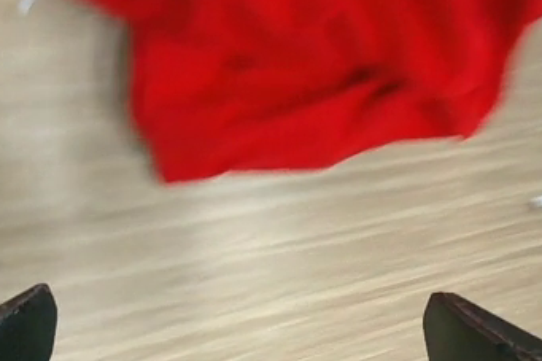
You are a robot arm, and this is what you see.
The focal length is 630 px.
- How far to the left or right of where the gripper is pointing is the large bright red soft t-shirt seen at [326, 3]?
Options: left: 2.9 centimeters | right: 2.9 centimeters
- right: 2.9 centimeters
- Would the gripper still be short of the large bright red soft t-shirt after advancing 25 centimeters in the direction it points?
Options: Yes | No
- No
